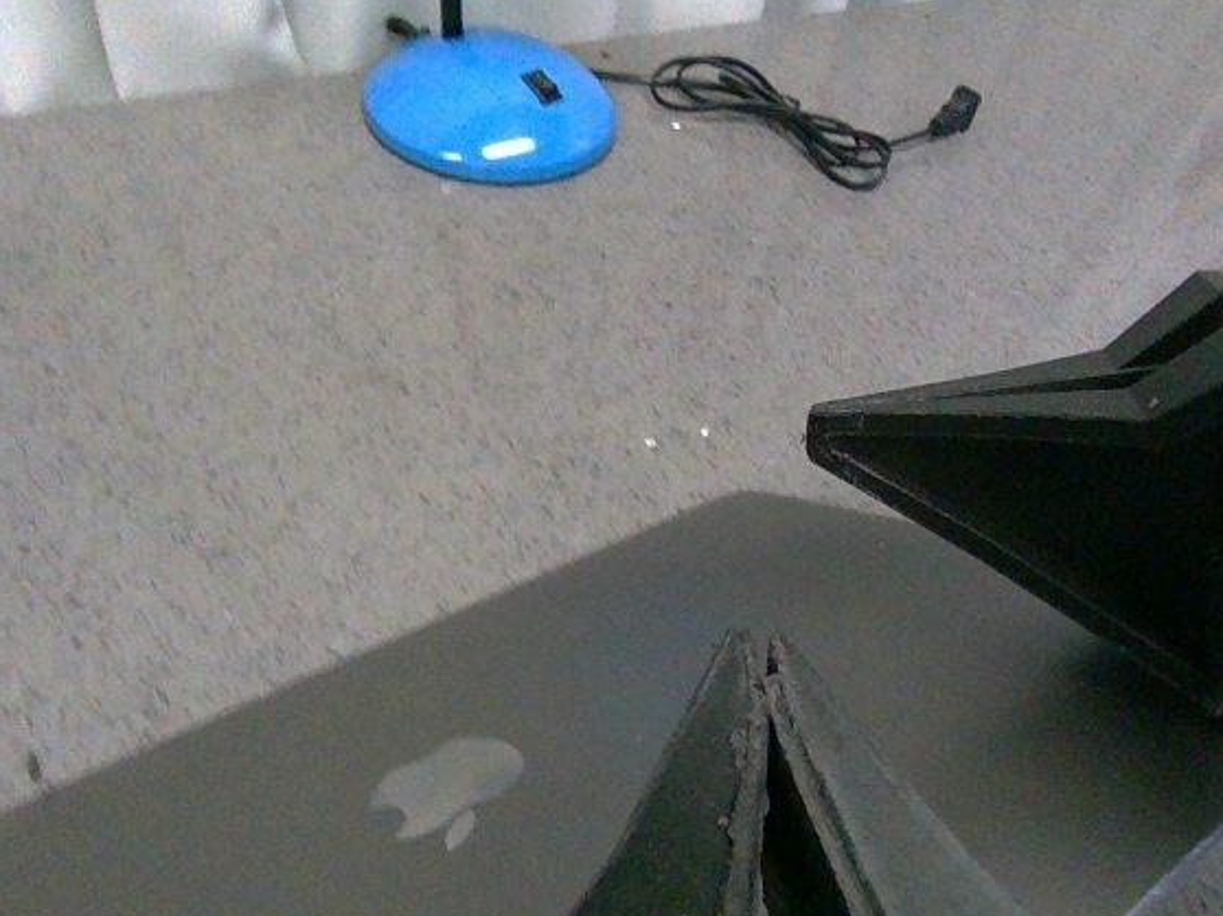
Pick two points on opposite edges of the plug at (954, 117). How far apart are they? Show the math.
Actual size: about 4.0 cm
Edges: (940, 136), (975, 91)
Size in pixels = sqrt((975 - 940)^2 + (136 - 91)^2) = 57 px
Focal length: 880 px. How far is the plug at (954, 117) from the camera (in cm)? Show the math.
Distance from the camera = focal length * actual size / size in pixels = 880 * 4.0 / 57 = 61.8 cm
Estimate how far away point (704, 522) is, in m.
0.339
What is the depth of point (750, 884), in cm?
6.4
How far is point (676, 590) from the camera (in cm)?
31.7
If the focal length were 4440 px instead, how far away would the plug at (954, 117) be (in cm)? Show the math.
Distance from the camera = focal length * actual size / size in pixels = 4440 * 4.0 / 57 = 311.6 cm
